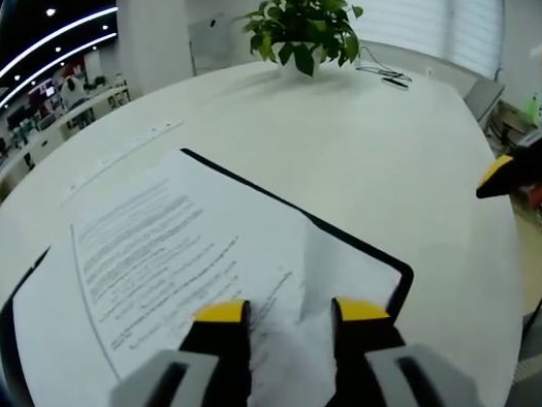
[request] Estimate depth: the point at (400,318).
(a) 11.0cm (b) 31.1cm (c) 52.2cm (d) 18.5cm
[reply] (a)
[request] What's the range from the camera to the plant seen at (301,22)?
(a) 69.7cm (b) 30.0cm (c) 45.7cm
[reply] (c)
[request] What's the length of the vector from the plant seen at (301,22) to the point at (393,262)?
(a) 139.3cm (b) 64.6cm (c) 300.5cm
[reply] (b)
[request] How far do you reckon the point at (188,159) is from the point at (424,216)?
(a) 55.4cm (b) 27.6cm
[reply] (b)
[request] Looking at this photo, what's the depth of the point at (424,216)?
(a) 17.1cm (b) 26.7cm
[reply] (a)
